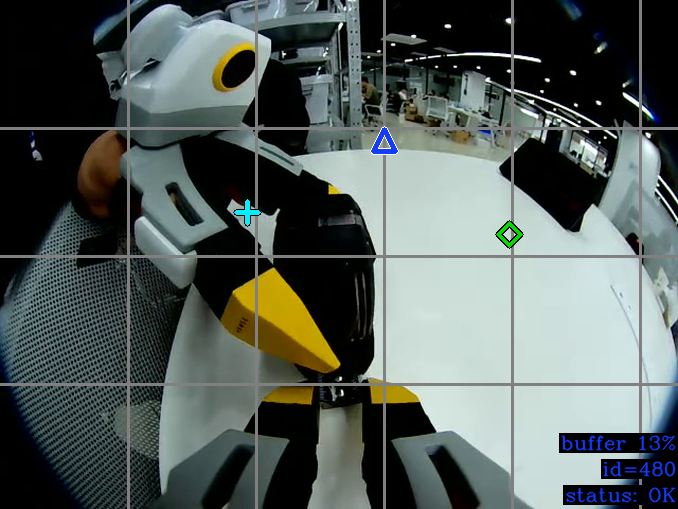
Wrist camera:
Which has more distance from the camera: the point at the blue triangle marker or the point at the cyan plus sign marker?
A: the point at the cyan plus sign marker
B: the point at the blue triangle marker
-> B: the point at the blue triangle marker
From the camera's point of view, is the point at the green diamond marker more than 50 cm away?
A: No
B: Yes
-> A: No
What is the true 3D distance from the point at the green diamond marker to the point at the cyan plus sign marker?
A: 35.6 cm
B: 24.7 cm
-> A: 35.6 cm
